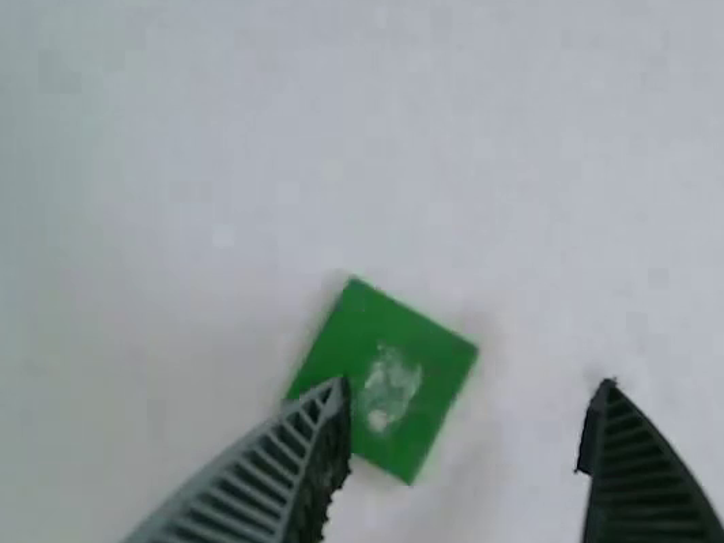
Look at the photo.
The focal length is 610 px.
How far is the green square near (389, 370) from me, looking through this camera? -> 0.150 m
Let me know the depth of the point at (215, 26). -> 0.171 m
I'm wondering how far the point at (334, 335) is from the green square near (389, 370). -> 0.016 m
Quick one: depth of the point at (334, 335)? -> 0.153 m
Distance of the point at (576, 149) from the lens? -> 0.157 m
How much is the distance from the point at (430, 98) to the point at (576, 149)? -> 0.040 m
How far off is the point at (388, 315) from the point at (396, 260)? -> 0.014 m
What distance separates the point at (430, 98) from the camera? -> 0.163 m
